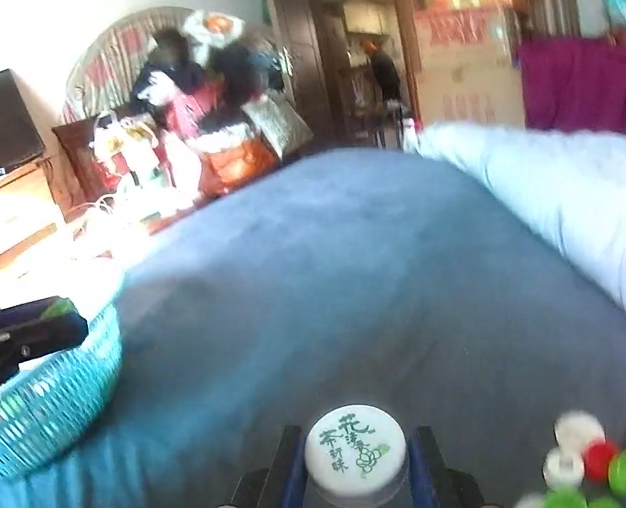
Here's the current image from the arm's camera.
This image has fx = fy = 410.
### What is the distance between the camera and the spot at [551, 317]? Answer in metres.
Approximately 0.364 meters.

### The spot at [258, 258] — depth? Answer in metres.
Approximately 0.637 meters.

### What's farther from the viewpoint: the spot at [54, 485] or the spot at [460, 328]?
The spot at [460, 328].

